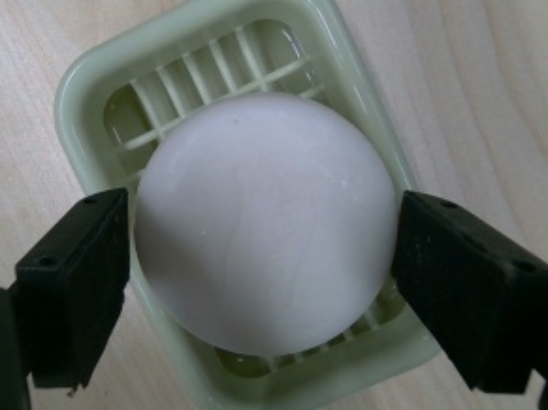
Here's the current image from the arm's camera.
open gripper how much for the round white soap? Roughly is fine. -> around 0.05m
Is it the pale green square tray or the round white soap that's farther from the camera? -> the pale green square tray
